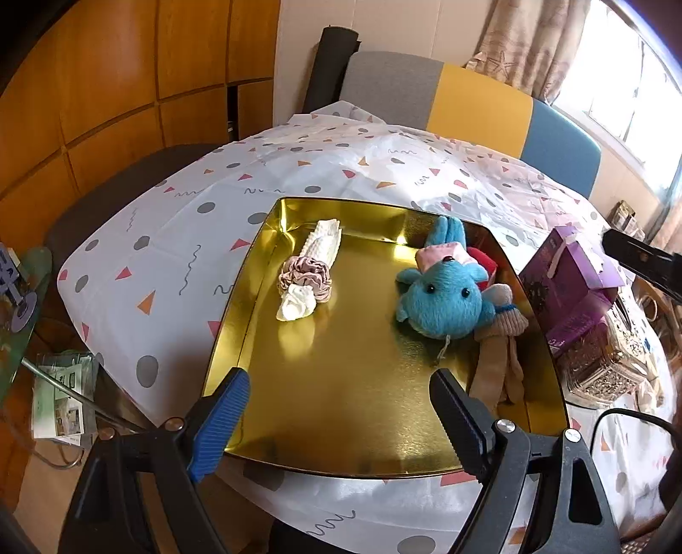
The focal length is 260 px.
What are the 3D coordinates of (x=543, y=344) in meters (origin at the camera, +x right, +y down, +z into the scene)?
(0.195, 0.044, 0.190)

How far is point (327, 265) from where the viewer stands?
237 millimetres

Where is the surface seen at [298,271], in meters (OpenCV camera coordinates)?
(-0.036, -0.023, 0.229)

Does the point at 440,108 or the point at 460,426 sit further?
the point at 440,108

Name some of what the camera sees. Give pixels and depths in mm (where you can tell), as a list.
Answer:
- glittery silver-gold tissue box [605,367]
- white knitted roll [318,252]: 240 mm
- shallow gold metal tray [341,418]: 189 mm
- blue plush toy [443,298]: 208 mm
- purple cardboard box [567,277]
- mauve ruffled scrunchie [305,279]: 227 mm

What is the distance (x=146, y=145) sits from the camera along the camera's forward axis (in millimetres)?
624

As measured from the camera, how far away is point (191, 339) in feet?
0.72

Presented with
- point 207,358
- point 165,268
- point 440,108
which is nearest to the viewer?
point 207,358

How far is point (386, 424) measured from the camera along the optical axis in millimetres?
188

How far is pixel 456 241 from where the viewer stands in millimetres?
265

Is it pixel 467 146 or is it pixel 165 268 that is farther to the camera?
pixel 467 146

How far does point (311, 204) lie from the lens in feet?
1.01

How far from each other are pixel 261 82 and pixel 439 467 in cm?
159.4

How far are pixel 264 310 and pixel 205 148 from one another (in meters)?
0.65

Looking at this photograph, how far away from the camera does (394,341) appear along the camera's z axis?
0.24 meters

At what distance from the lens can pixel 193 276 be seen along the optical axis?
0.893ft

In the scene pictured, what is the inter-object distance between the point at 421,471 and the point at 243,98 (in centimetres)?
145.3

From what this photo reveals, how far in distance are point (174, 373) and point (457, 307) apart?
256 millimetres
